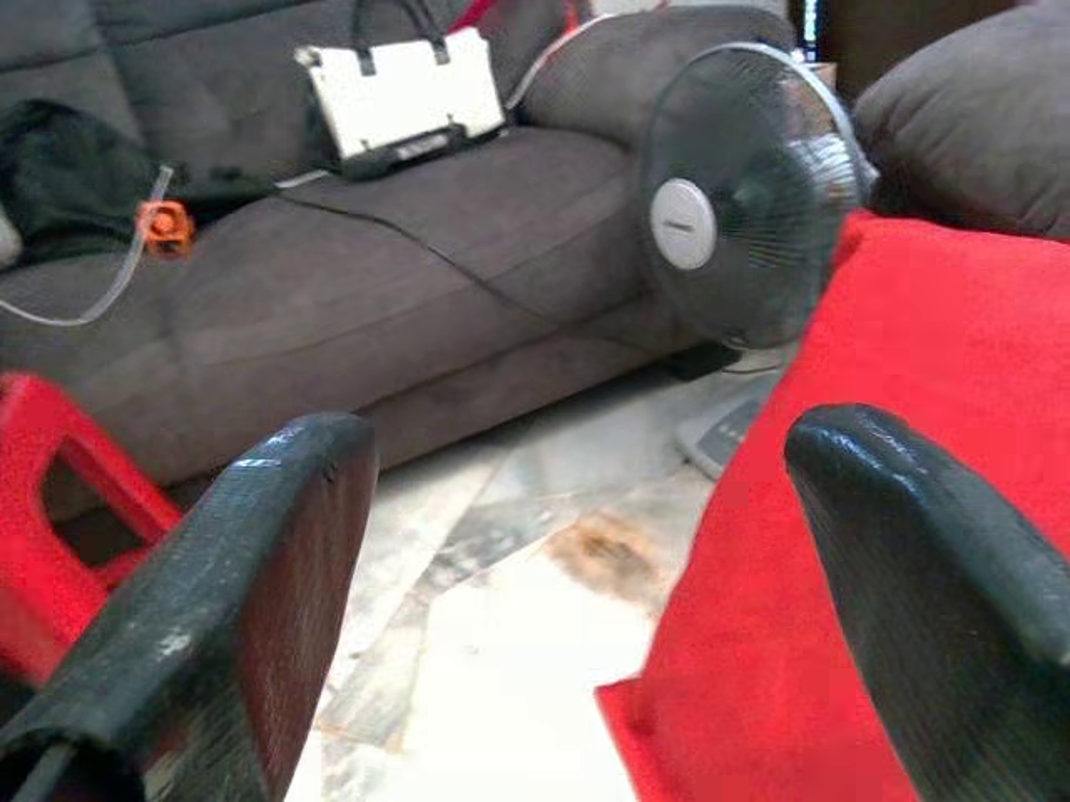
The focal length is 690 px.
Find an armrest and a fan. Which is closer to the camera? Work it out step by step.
Armrest: at (239, 583), depth ≈ 6.0 cm
Fan: at (756, 174), depth ≈ 70.8 cm
Depths: 6.0 < 70.8
Answer: armrest
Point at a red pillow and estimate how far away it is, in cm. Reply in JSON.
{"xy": [942, 326], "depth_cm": 45.4}
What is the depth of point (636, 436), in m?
1.131
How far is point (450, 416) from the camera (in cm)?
104.3
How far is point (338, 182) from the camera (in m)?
1.031
